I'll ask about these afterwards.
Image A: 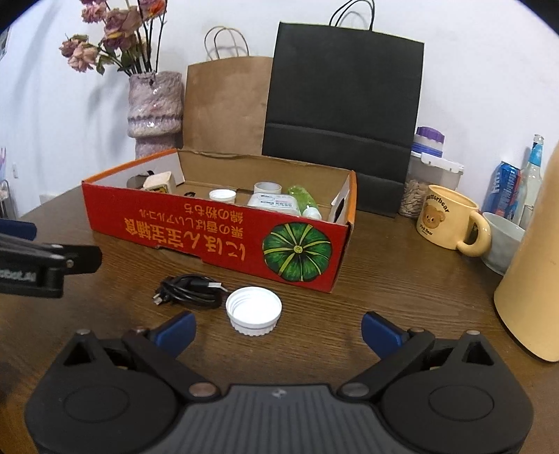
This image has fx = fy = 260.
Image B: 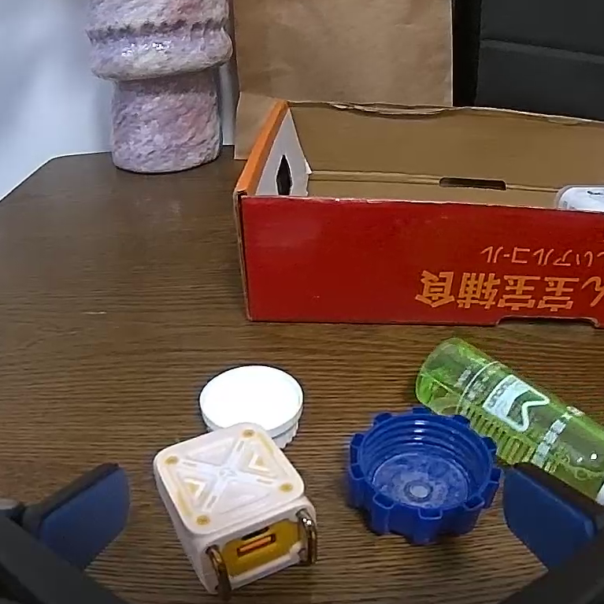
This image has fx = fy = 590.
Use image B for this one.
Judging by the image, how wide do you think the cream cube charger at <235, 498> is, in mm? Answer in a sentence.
I'd estimate 42 millimeters.
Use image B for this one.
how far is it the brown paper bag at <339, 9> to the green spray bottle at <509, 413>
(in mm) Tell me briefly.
Somewhere around 426 millimeters.
